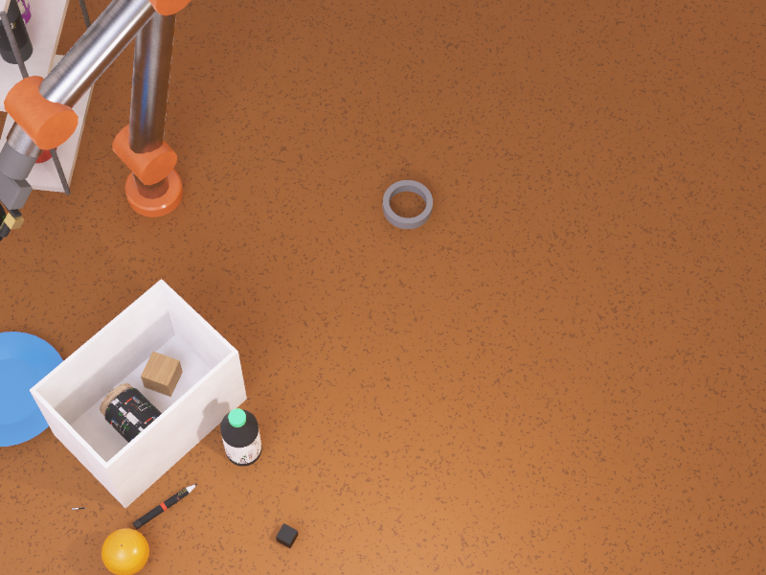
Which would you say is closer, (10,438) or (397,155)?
(10,438)

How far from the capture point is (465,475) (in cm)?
252.7

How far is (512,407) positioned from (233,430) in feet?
1.766

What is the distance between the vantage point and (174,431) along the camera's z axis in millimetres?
2416

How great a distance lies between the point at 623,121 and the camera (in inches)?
113.36

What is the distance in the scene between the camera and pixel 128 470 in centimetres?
237.2

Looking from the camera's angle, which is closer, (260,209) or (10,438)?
(10,438)

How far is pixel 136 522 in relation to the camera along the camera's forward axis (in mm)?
2461

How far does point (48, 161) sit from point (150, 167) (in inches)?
12.06

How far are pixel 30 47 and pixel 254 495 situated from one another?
92.5 cm

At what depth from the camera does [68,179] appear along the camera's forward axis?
277.0 centimetres

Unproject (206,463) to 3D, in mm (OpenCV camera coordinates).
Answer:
(-325, 323, 2528)

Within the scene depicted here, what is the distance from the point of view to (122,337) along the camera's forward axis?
97.25 inches

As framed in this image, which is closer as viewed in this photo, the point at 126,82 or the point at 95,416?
the point at 95,416

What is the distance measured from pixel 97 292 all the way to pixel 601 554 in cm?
107.9

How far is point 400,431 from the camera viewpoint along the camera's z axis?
2563 millimetres

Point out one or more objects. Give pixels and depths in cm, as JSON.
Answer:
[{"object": "block", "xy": [286, 536], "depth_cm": 244.1}, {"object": "marker", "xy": [163, 506], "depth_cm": 247.5}]

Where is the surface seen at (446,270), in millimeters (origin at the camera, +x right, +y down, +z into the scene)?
(126, -33, 2715)
